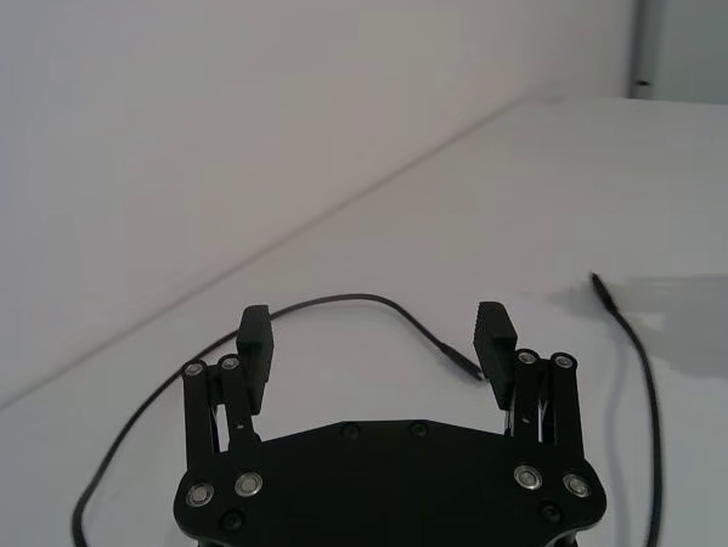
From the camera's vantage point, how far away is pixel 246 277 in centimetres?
48.8

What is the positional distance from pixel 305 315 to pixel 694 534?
0.28 m

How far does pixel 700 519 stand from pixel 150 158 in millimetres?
446

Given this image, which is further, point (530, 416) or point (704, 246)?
point (704, 246)

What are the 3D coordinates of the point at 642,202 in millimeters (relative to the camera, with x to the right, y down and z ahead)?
(279, -71, 480)

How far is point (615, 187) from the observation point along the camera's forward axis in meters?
0.51

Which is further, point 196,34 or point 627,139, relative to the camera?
point 627,139

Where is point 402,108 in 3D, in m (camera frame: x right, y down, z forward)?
(0.049, -0.208, 0.605)

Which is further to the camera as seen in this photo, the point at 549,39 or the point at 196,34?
the point at 549,39

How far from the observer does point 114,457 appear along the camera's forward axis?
0.33 meters

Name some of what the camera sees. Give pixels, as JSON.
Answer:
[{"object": "cord", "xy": [388, 303]}]

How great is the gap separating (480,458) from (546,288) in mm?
301

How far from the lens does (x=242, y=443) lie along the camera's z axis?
12.6 centimetres

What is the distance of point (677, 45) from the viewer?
2.945ft

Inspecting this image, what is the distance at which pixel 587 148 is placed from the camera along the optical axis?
1.992 ft

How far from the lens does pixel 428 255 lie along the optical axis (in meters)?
0.44

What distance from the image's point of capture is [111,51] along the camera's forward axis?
0.36m
